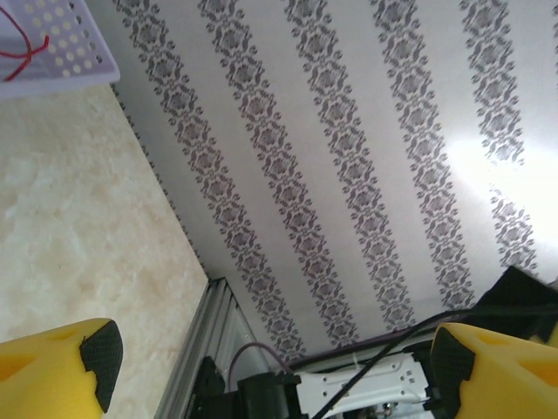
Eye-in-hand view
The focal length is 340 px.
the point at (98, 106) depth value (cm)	50.1
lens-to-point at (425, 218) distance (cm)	69.3
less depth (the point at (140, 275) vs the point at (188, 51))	point at (140, 275)
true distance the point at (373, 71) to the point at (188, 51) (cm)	32.4
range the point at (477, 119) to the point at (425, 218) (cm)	20.7
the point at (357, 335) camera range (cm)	81.0
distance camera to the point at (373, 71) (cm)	59.5
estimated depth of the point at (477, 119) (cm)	61.7
